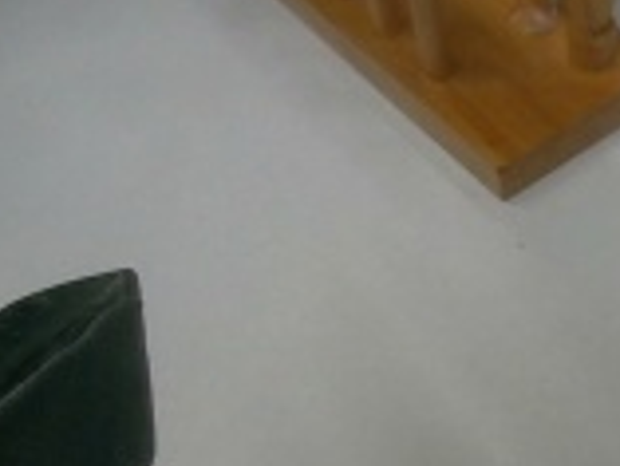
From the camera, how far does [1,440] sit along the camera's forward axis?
0.228 feet

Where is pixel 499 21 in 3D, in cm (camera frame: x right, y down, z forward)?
(6.2, -6.9, 27.7)

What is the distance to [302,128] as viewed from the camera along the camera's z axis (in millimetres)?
289

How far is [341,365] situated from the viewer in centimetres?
22.5

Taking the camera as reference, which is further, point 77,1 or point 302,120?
point 77,1

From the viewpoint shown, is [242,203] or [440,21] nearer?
[440,21]

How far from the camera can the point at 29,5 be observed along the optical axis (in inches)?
14.69

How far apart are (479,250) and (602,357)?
4.8 centimetres

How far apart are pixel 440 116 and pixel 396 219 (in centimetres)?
3.4

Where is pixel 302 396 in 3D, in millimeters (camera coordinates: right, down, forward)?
(-1, 42, 222)

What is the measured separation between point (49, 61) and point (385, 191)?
0.152m

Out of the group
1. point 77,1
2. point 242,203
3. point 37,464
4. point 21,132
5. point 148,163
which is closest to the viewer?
point 37,464

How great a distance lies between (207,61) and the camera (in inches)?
12.72

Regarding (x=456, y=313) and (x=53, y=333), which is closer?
(x=53, y=333)

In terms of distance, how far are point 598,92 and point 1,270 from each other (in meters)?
0.186

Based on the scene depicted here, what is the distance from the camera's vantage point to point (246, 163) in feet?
0.930

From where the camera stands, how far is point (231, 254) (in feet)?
0.853

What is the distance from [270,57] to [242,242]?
85mm

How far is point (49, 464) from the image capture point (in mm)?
75

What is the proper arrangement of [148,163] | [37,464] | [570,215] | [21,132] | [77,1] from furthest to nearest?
[77,1] > [21,132] > [148,163] > [570,215] > [37,464]

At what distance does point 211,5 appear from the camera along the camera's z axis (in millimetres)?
346

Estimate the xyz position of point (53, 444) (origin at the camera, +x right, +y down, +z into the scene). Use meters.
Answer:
(-0.021, 0.017, 0.075)

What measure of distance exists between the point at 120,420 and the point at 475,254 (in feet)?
0.545
